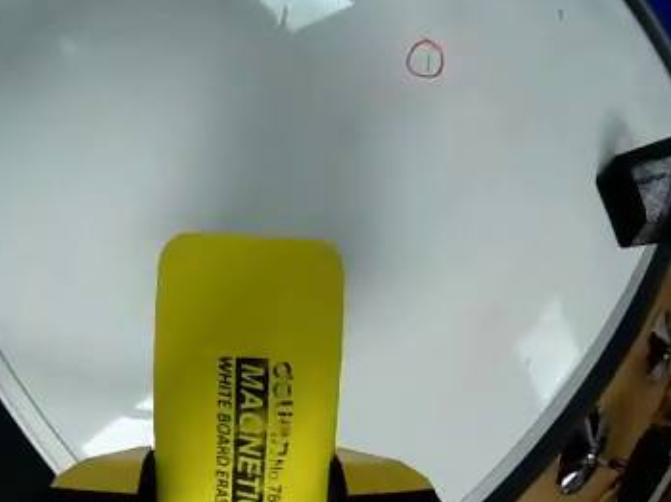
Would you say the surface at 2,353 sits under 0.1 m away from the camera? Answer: no
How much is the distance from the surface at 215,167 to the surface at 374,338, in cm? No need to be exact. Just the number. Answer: 13
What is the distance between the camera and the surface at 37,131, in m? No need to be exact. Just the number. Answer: 0.18
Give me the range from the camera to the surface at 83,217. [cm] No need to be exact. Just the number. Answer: 18
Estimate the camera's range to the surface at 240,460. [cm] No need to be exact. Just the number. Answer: 9
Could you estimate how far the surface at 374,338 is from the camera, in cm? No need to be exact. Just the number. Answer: 22
